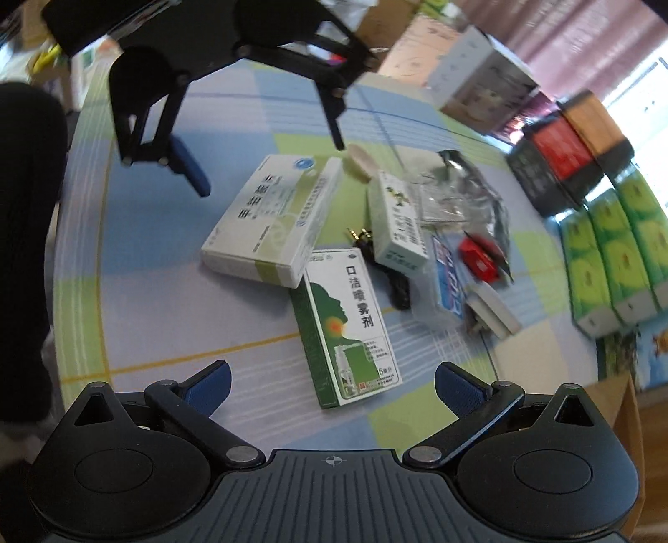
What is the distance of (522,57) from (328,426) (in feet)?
5.696

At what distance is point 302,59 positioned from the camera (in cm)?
13.6

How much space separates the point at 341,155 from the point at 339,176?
109 mm

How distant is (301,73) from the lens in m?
0.143

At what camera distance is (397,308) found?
0.900 feet

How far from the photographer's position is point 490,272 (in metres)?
0.322

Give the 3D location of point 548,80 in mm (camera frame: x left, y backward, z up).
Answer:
(-1035, -979, 1004)

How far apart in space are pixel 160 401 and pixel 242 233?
5.58 inches

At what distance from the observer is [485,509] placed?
0.039m

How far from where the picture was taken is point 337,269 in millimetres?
224

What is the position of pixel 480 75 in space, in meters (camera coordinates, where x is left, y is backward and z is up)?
(-0.261, -0.414, 0.379)

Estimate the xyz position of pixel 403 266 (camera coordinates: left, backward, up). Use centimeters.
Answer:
(-5.8, -25.2, 1.9)

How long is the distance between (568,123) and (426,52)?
88.6 cm

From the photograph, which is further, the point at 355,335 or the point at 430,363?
the point at 430,363

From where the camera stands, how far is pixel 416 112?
1.504ft

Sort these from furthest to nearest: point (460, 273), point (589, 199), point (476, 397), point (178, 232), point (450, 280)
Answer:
point (589, 199), point (460, 273), point (450, 280), point (178, 232), point (476, 397)

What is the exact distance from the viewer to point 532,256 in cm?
43.7

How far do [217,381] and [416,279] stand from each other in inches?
7.71

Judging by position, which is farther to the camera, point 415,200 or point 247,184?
point 415,200

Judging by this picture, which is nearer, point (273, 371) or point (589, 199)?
point (273, 371)

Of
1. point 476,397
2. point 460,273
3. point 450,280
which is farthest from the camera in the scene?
point 460,273

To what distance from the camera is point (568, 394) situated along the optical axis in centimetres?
6.9

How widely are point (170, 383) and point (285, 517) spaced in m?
0.062
